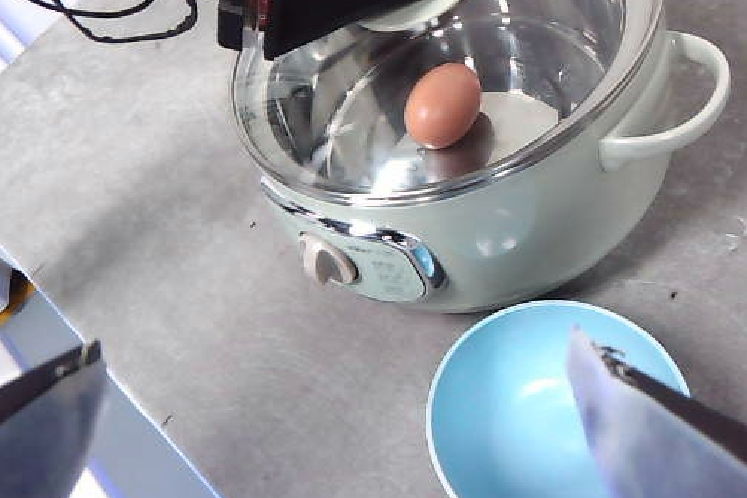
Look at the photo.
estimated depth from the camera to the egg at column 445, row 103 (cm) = 40.3
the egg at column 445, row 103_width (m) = 0.043
